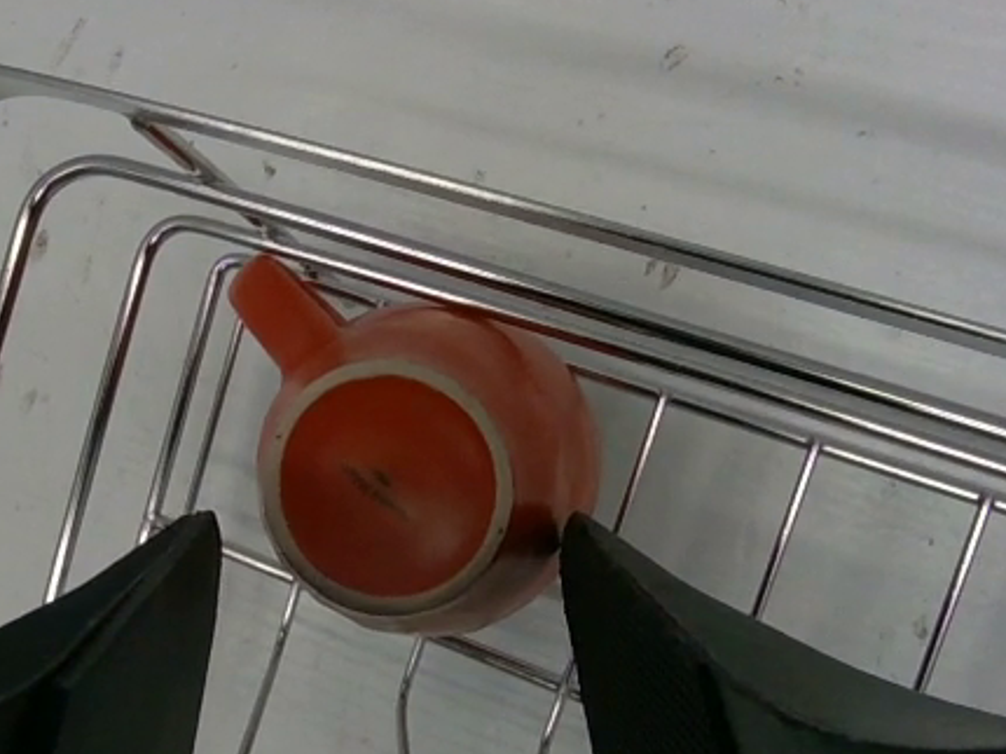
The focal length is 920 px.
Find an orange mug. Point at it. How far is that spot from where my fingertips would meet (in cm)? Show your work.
Where the fingertips would meet: pixel (384, 500), depth ~ 14.9 cm
Orange mug: pixel (429, 439), depth ~ 13.1 cm
Ahead = object depth - fingertip depth = 13.1 - 14.9 = -1.8 cm
Right of the fingertips ~ 0.7 cm
Down from the fingertips ~ -1.1 cm
Total distance = sqrt(ahead**2 + right**2 + down**2) = sqrt((-1.8)**2 + 0.7**2 + (-1.1)**2) = 2.2 cm
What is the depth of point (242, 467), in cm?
23.0
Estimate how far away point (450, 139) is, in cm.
21.1
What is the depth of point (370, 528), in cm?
13.4
